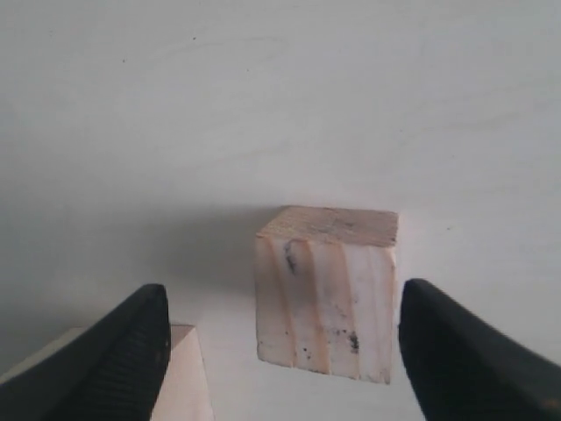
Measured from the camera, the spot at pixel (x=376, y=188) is 18.9 centimetres away.
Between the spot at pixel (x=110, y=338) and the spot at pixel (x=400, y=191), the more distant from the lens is the spot at pixel (x=400, y=191).
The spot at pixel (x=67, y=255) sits 24.8 centimetres from the camera.
